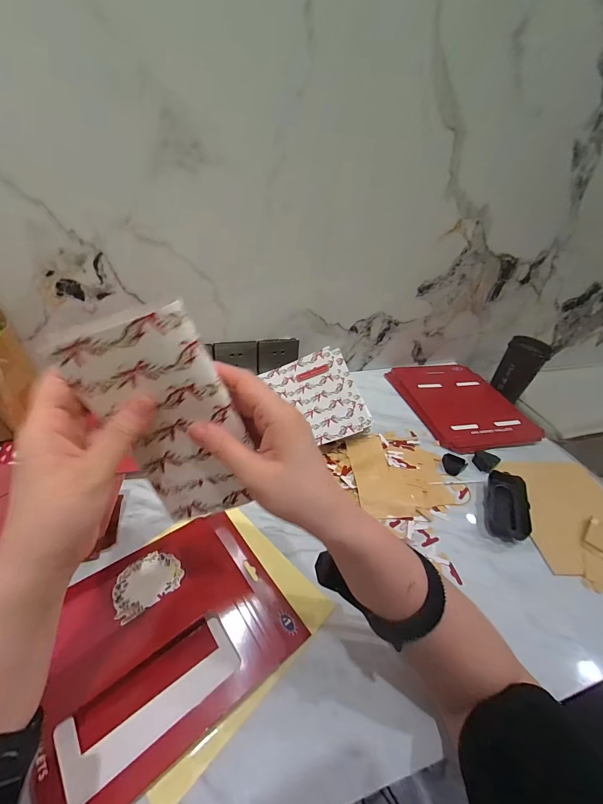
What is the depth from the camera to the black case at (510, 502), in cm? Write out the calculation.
Edge pixels: (504, 472), (509, 543)
Real size across the view ≈ 10.7 cm
Apparent size = √((509 - 504)² + (543 - 472)²) = 71 px
Focal length ≈ 340 px
Distance from the camera = focal length × real size / apparent size = 340 × 10.7 / 71 = 51.2 cm
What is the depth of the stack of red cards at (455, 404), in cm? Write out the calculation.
Edge pixels: (385, 375), (543, 437)
Real size across the view ≈ 36.0 cm
Apparent size = √((543 - 385)² + (437 - 375)²) = 170 px
Distance from the camera = focal length × real size / apparent size = 340 × 36.0 / 170 = 72.0 cm
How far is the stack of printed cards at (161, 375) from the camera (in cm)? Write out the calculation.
Edge pixels: (107, 316), (210, 514)
Real size across the view ≈ 16.4 cm
Apparent size = √((210 - 107)² + (514 - 316)²) = 223 px
Distance from the camera = focal length × real size / apparent size = 340 × 16.4 / 223 = 25.0 cm
